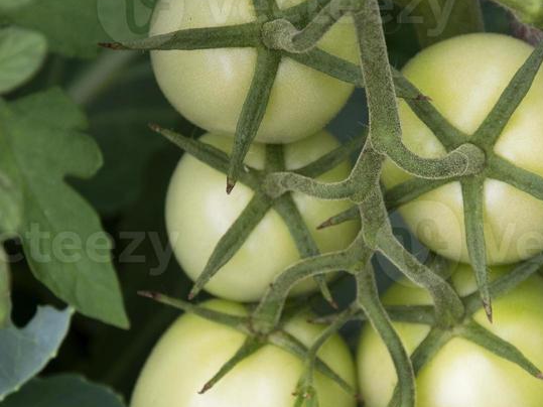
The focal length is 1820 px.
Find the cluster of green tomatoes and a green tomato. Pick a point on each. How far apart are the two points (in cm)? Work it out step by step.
Cluster of green tomatoes: at (463, 393), depth ≈ 47.1 cm
Green tomato: at (522, 142), depth ≈ 44.6 cm
Difference in the image plane ≈ 6.5 cm
Depth difference = 47.1 − 44.6 = 2.5 cm
Distance = √(difference in the image plane² + depth difference²) = √(6.5² + 2.5²) = 7.0 cm
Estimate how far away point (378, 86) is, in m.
0.403
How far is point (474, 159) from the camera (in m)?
0.438
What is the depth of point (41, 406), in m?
0.571
